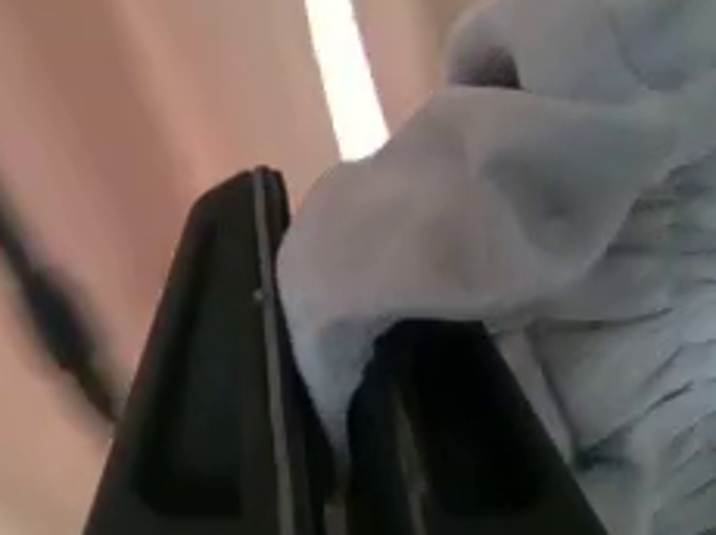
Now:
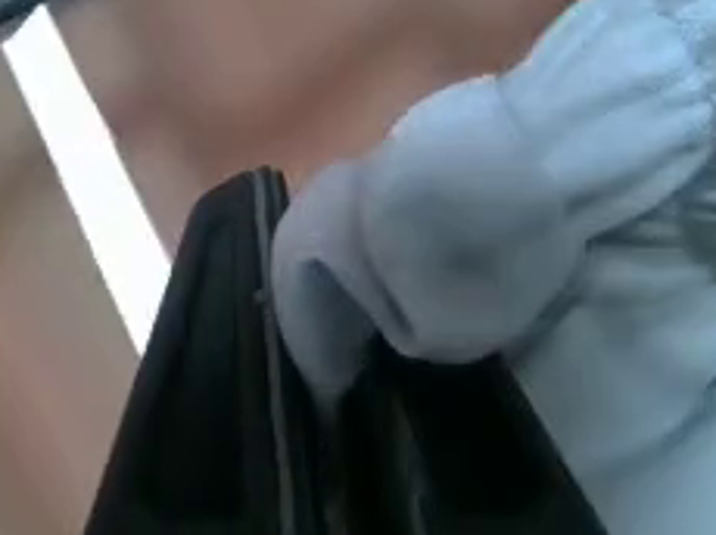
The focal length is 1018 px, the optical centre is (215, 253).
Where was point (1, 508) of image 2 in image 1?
[104, 167]
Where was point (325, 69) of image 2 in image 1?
out of view
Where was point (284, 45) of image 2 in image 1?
out of view
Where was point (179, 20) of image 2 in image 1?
out of view
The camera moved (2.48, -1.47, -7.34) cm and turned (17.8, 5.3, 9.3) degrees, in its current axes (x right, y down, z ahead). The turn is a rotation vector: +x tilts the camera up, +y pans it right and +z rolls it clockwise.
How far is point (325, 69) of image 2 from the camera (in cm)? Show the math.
Same point in image 1: out of view, so can't triangulate
Depth by eye ≈ 58.3 cm
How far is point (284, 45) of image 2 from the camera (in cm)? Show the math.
Same point in image 1: out of view, so can't triangulate
Depth by eye ≈ 57.7 cm
